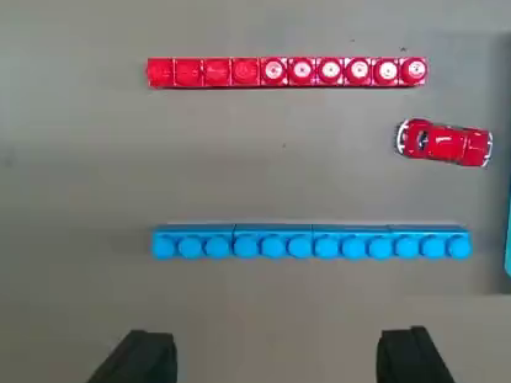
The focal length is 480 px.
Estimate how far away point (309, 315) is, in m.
0.62
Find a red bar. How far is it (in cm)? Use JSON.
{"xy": [286, 72], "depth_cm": 52.8}
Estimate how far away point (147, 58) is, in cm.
56.1
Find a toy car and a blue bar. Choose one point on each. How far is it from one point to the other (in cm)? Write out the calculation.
Toy car: pixel (445, 143), depth ≈ 56.3 cm
Blue bar: pixel (312, 245), depth ≈ 57.2 cm
Offset in the image plane ≈ 19.9 cm
Depth offset = 57.2 - 56.3 = 0.9 cm
Total distance = sqrt(offset in the image plane^2 + depth offset^2) = sqrt(19.9^2 + 0.9^2) = 19.9 cm
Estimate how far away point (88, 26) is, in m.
0.55
